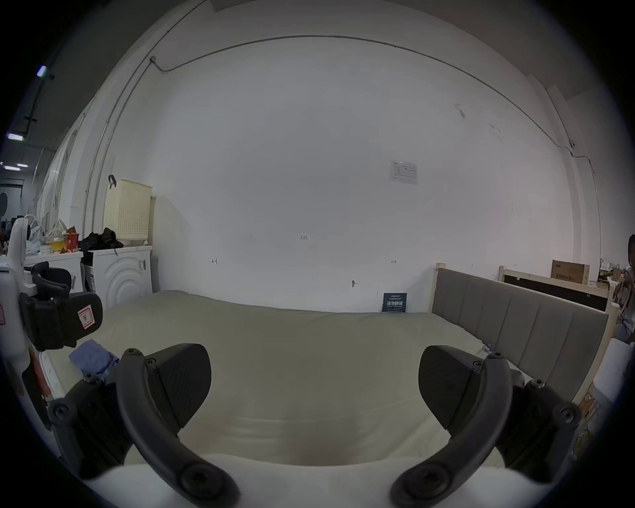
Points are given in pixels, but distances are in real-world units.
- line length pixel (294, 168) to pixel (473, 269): 62 inches
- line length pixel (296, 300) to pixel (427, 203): 45 inches
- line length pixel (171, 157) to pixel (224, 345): 63 inches
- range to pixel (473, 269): 46 inches
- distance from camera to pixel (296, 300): 47 inches
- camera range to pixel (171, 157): 46 inches
